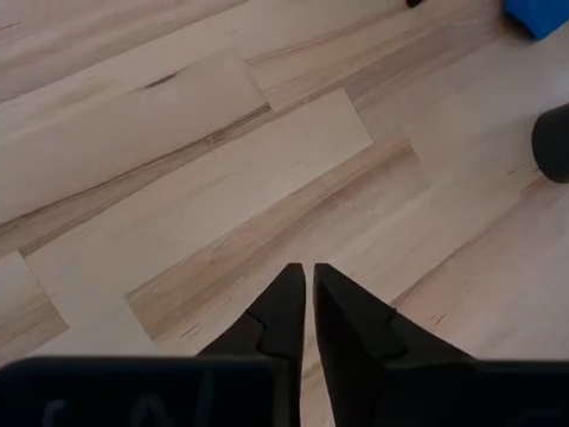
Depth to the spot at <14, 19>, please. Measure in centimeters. roughly 19 centimeters
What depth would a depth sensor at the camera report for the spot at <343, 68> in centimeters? roughly 25 centimeters
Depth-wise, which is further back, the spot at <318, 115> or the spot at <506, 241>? the spot at <506, 241>
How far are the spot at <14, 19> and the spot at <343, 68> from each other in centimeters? roughly 18 centimeters
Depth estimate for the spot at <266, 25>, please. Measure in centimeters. roughly 23 centimeters
